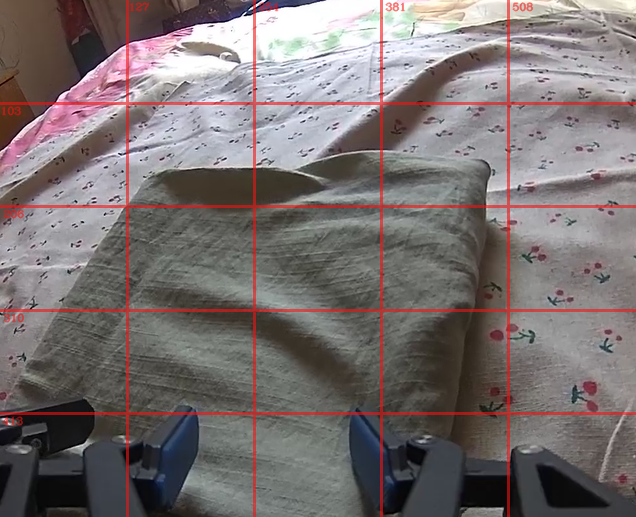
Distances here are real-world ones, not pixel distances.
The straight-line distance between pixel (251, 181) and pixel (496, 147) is 17.5 cm.
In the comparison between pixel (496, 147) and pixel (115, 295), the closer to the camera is pixel (115, 295).
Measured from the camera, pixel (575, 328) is 18.3 cm away.
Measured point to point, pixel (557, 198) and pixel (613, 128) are 10.9 cm apart.
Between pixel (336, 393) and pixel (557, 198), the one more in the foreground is pixel (336, 393).
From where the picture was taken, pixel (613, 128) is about 29.7 cm away.
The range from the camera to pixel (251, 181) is 27.9 cm.
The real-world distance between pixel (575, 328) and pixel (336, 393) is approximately 10.5 cm.
